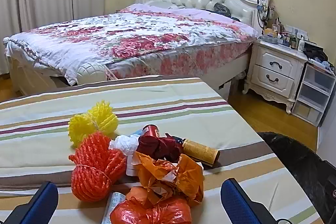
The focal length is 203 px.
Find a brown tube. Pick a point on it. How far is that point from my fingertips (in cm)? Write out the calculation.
Where the fingertips would meet: at (138, 179), depth ~ 13.1 cm
Brown tube: at (200, 151), depth ~ 25.0 cm
Ahead = object depth - fingertip depth = 25.0 - 13.1 = 11.9 cm
Right of the fingertips ~ 8.0 cm
Down from the fingertips ~ -0.3 cm
Straight-line distance = sqrt(ahead**2 + right**2 + down**2) = sqrt(11.9**2 + 8.0**2 + (-0.3)**2) = 14.3 cm
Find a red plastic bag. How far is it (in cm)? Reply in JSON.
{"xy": [152, 222], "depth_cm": 16.7}
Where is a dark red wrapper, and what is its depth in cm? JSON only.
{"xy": [157, 146], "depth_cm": 23.2}
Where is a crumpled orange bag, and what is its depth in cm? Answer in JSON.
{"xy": [175, 176], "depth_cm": 18.5}
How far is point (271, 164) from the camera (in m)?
0.246
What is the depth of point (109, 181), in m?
0.209
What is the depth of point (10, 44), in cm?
146.6
